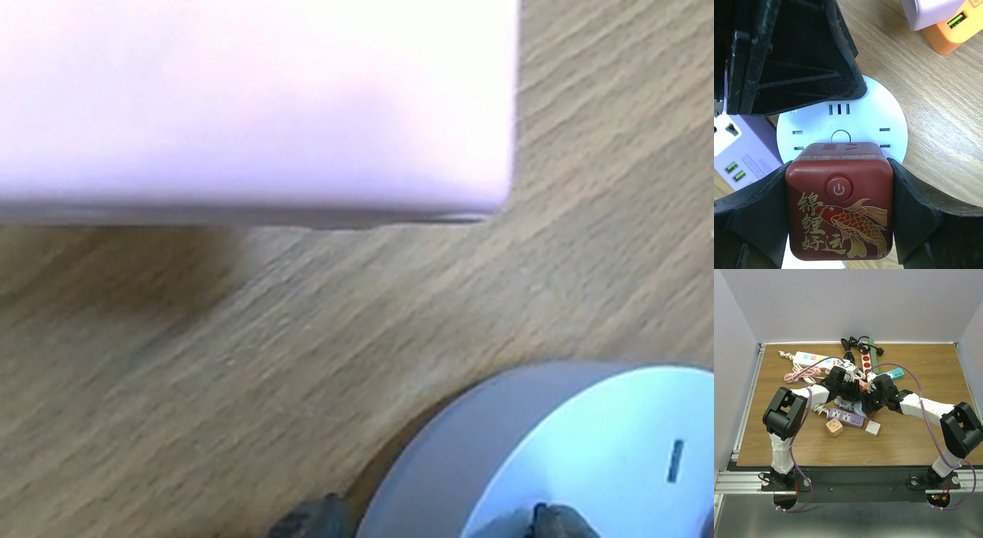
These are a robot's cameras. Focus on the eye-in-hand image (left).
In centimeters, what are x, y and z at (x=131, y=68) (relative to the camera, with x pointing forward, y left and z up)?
(8.5, 1.8, 1.6)

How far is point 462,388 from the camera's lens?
180 millimetres

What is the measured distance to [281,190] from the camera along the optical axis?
0.300 feet

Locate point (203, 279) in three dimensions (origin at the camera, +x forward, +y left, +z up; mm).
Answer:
(163, 24, -2)

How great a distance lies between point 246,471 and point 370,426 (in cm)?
2.4

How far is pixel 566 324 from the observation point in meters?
0.19

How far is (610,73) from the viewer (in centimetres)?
19.6

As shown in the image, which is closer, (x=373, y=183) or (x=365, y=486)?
(x=373, y=183)

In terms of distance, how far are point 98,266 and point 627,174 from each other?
0.340 ft

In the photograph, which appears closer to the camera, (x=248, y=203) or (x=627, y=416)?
(x=248, y=203)

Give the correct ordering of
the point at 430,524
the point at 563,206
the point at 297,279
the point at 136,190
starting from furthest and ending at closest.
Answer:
the point at 563,206 → the point at 297,279 → the point at 430,524 → the point at 136,190

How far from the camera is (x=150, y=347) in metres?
0.16

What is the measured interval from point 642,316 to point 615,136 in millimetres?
36

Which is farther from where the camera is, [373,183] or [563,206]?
[563,206]

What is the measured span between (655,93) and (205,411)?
0.362 feet

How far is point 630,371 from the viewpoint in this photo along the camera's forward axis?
15.4cm

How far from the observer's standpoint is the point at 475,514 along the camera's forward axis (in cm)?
14.1

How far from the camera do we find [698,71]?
20.4 cm

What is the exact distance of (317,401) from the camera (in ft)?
0.56

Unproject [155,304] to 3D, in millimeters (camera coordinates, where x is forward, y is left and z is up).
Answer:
(160, 31, -6)

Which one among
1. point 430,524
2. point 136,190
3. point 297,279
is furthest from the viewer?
point 297,279

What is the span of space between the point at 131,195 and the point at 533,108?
0.383 ft

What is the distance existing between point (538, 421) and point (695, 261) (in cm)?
7.6
